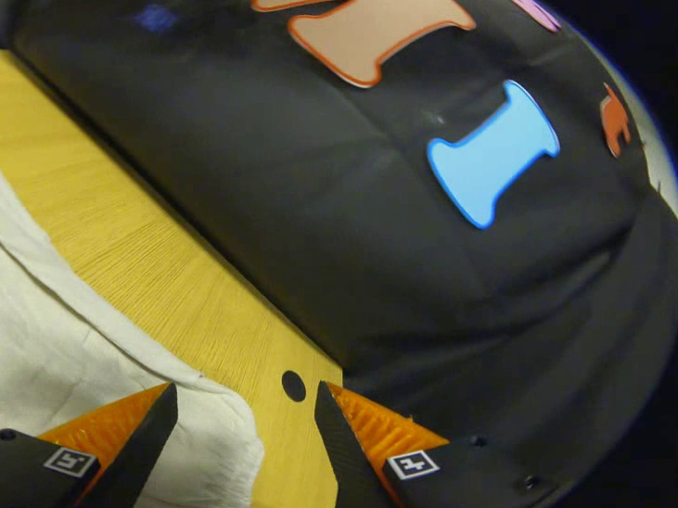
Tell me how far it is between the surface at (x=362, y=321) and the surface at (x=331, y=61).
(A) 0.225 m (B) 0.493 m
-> (B)
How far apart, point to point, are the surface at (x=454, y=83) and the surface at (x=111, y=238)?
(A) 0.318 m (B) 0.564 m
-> (B)
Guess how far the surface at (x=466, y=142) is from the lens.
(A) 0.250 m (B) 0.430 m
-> (B)
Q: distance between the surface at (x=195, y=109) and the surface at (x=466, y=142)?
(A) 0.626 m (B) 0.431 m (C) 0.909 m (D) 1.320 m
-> (B)
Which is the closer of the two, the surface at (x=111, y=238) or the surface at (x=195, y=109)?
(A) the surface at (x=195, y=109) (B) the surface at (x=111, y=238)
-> (B)
